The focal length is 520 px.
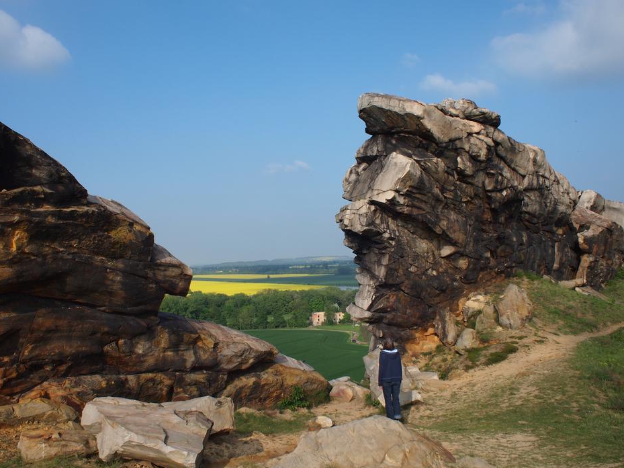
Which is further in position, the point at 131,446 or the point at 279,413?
the point at 279,413

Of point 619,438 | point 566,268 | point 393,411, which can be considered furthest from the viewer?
point 566,268

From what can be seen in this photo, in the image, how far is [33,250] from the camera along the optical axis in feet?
49.4

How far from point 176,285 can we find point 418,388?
1128cm

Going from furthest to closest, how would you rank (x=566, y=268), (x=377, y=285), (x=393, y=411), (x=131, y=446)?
1. (x=566, y=268)
2. (x=377, y=285)
3. (x=393, y=411)
4. (x=131, y=446)

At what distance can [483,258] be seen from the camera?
30846 mm

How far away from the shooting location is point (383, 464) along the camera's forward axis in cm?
1213

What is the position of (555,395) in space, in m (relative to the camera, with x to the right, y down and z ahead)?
(8.62, 5.70, 18.34)

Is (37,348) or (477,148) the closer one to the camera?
(37,348)

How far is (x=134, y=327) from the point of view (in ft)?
56.8

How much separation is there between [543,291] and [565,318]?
2.87 m

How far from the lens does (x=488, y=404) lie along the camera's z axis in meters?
19.0

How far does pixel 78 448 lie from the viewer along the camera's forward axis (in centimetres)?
1210

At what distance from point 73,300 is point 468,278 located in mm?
21751

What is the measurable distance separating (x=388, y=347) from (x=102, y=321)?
9.37 metres

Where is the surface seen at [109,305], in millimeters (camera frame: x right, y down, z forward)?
(-6640, 2352, 16871)

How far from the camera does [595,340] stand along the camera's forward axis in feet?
80.7

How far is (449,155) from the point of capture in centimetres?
2905

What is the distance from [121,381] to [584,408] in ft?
49.2

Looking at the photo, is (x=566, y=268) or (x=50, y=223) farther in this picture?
(x=566, y=268)

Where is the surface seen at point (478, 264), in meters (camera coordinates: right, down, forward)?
(9.87, 1.83, 30.67)

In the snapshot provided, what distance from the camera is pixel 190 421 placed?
42.4 ft

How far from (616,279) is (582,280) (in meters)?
6.91
